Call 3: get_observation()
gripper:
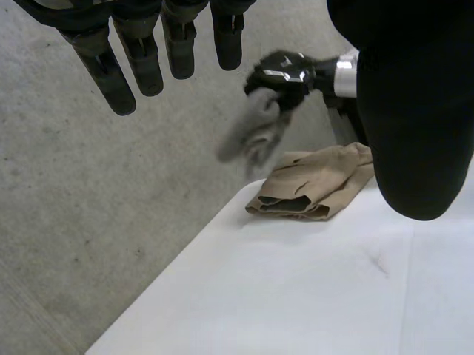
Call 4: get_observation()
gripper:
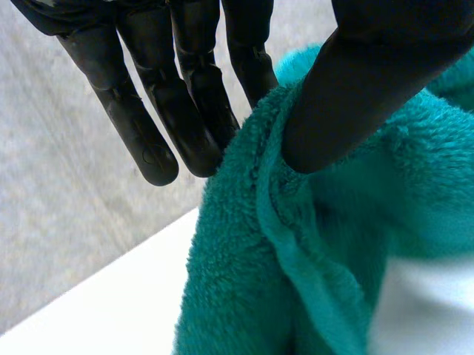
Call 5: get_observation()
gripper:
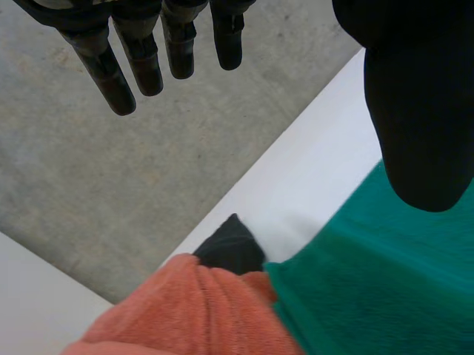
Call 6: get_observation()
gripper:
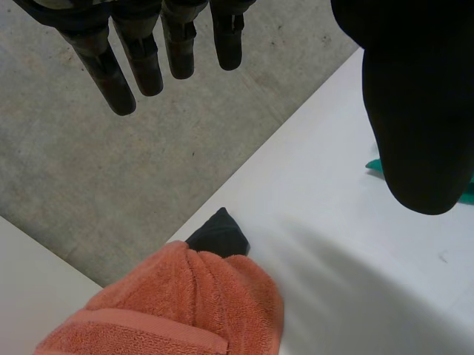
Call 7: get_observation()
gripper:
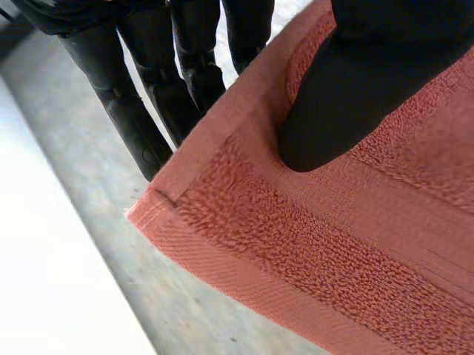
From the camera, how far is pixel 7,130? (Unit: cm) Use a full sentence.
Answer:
The distance between the lens and pixel 7,130 is 78.4 cm.
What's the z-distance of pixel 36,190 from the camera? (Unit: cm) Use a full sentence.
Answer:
From where the picture was taken, pixel 36,190 is about 66.6 cm away.
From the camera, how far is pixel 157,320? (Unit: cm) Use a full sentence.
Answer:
From the viewpoint of this photo, pixel 157,320 is 54.3 cm away.
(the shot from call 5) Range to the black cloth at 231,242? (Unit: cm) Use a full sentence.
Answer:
The range from the camera to the black cloth at 231,242 is 35.3 cm.
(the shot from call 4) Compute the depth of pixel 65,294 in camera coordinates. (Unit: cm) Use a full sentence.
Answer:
In camera coordinates, pixel 65,294 has a depth of 56.3 cm.
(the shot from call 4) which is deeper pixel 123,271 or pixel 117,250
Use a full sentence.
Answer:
Ranking pixel 123,271 and pixel 117,250 by depth, the farther comes out as pixel 117,250.
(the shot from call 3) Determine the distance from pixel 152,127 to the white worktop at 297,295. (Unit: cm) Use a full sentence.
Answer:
The direct distance between pixel 152,127 and the white worktop at 297,295 works out to 57.0 cm.
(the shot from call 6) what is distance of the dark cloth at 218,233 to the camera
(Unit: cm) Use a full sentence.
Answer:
In camera coordinates, the dark cloth at 218,233 has a depth of 38.9 cm.
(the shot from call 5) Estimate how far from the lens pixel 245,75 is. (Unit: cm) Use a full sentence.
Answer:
The photo places pixel 245,75 at a depth of 61.5 cm.
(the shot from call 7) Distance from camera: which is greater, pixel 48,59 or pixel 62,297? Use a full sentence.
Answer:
Of the two, pixel 48,59 and pixel 62,297, the farther is pixel 48,59.
